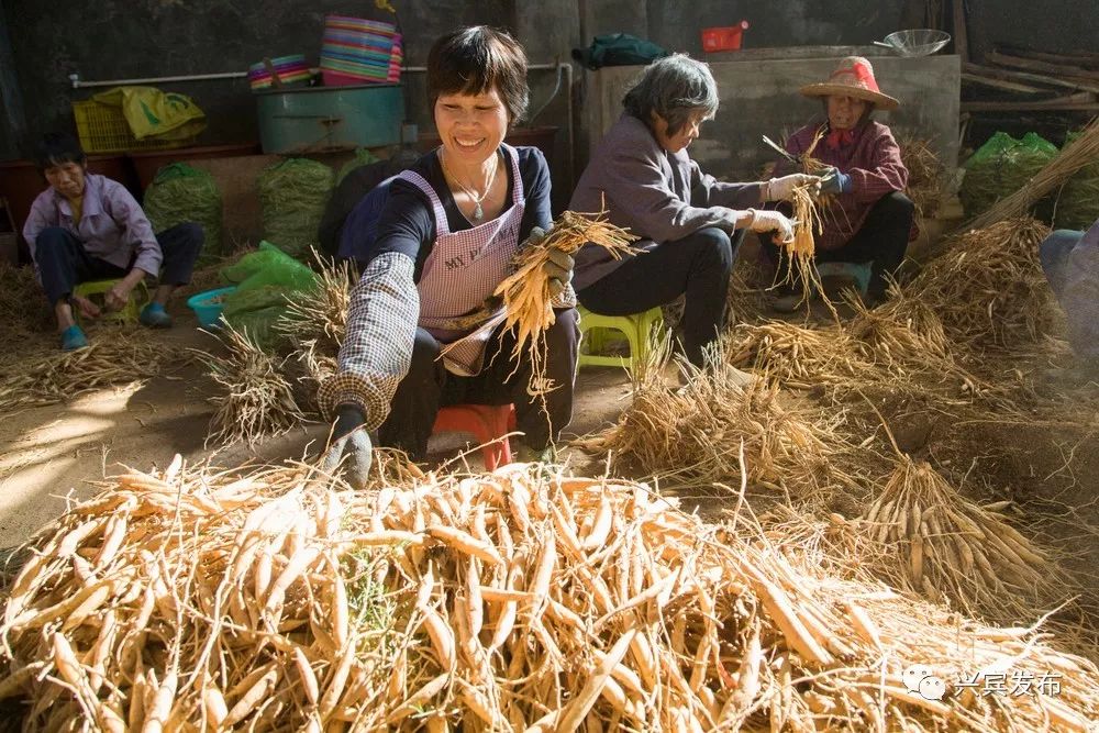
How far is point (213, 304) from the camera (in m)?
4.34
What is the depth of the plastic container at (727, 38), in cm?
566.0
